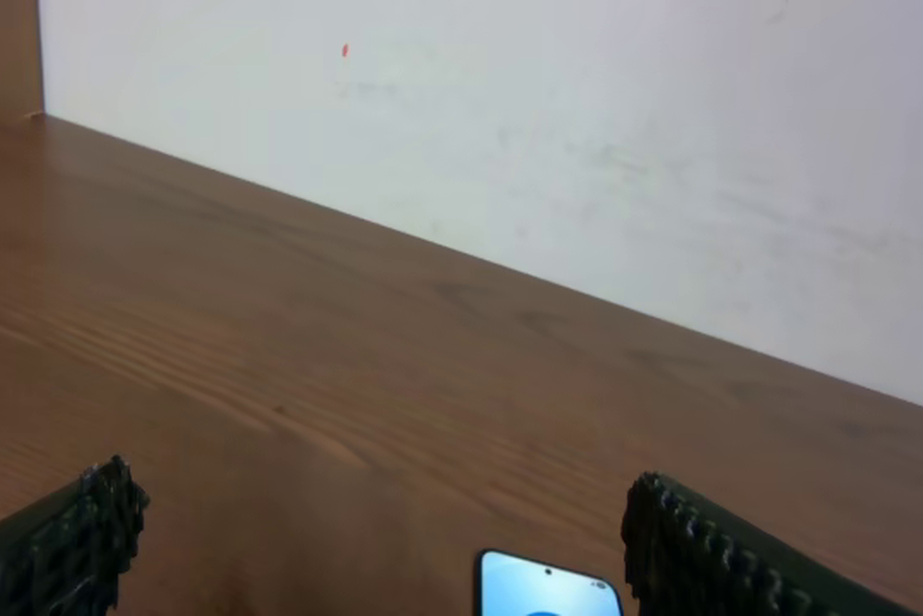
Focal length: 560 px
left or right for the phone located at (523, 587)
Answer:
right
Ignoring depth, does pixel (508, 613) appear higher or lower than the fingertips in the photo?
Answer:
lower
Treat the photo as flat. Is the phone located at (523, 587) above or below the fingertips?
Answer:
below
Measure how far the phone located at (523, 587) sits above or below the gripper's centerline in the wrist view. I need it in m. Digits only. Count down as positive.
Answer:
+0.171
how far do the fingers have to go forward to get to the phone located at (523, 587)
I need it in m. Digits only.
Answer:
0.114
